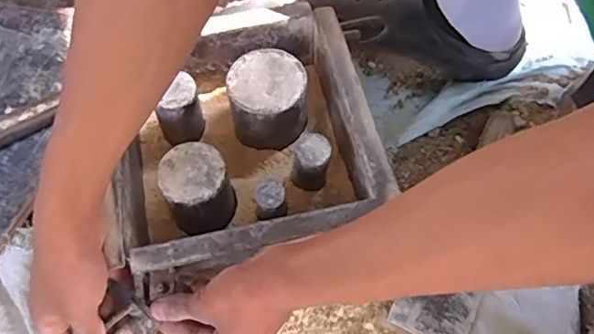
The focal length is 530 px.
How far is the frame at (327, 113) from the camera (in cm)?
49.4
